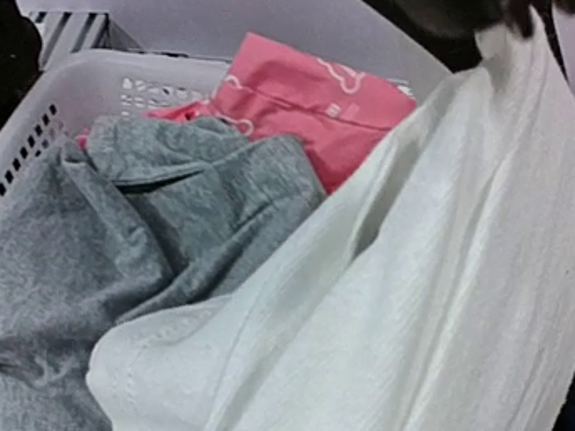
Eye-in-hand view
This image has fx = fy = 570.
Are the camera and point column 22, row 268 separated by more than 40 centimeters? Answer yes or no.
No
